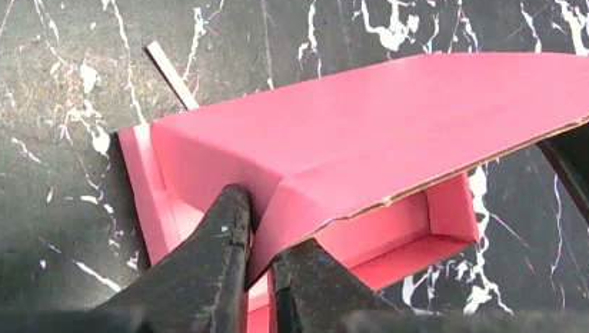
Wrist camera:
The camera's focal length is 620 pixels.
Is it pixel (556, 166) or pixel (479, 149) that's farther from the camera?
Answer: Pixel (556, 166)
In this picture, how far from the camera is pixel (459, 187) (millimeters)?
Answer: Approximately 245 mm
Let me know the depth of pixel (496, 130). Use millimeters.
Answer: Approximately 137 mm
